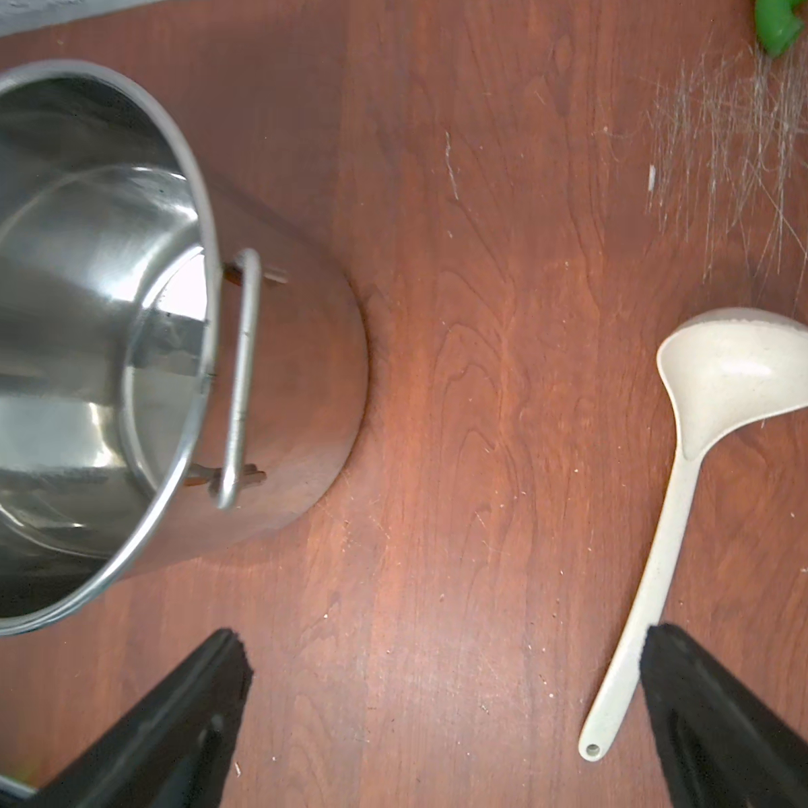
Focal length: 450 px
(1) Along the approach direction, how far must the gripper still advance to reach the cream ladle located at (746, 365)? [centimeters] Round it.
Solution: 16 cm
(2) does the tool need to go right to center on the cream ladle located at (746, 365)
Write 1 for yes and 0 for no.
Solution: 1
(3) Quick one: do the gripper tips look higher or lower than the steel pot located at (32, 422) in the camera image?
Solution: lower
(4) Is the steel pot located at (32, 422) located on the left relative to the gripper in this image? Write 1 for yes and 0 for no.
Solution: 1
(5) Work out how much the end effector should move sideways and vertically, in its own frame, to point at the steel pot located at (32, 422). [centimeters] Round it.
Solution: 32 cm left, then 8 cm down
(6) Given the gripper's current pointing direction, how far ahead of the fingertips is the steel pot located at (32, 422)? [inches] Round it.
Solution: 9 in
